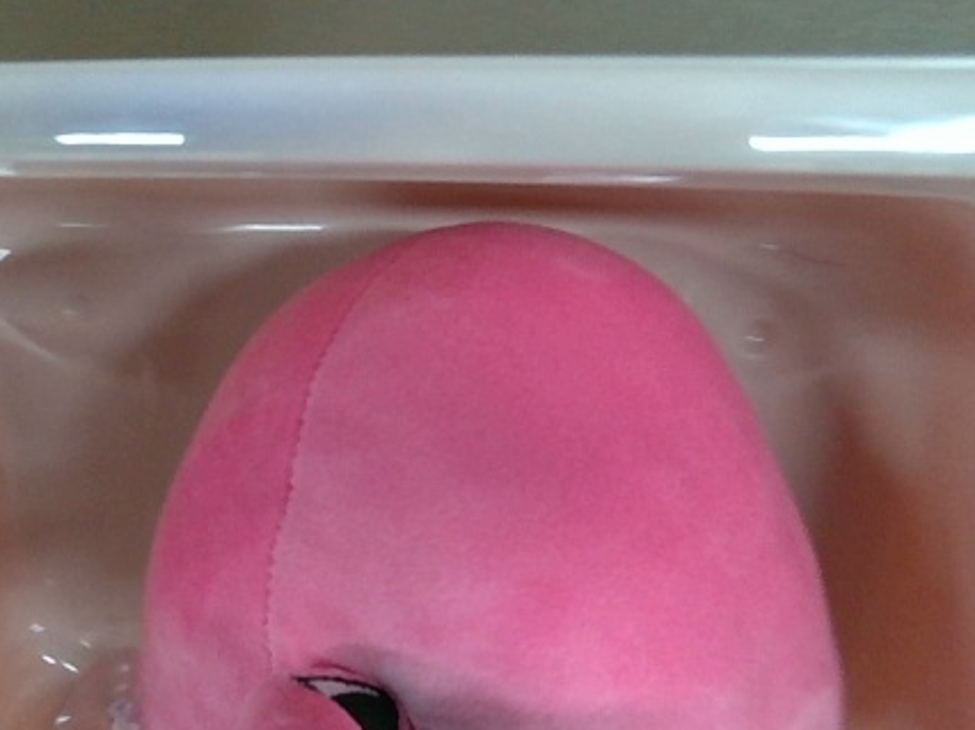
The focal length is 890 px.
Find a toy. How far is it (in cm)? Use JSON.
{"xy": [479, 490], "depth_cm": 15.5}
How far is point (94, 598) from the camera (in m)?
0.313
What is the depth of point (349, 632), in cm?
15.0
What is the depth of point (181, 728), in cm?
15.6
